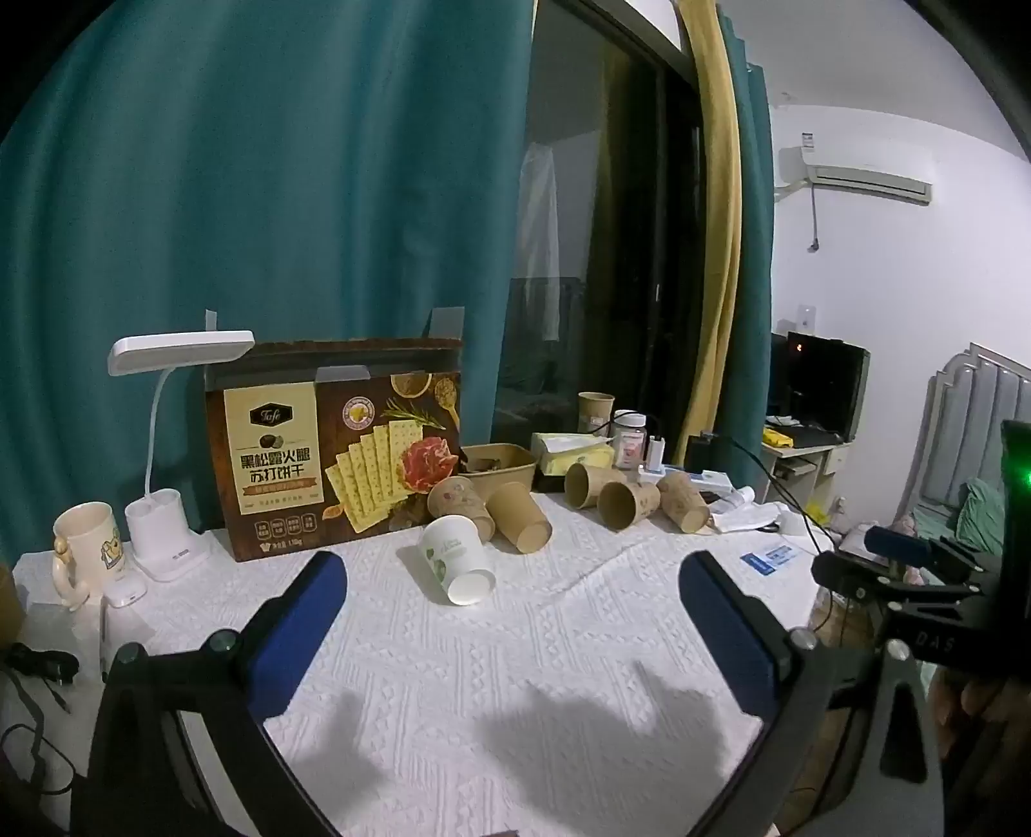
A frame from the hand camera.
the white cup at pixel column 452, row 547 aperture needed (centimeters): 5.9
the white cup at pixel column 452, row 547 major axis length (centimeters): 10.4
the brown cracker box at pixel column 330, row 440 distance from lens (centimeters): 44.6
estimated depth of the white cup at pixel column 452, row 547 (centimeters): 40.9
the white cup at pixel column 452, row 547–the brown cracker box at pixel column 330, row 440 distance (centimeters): 19.6
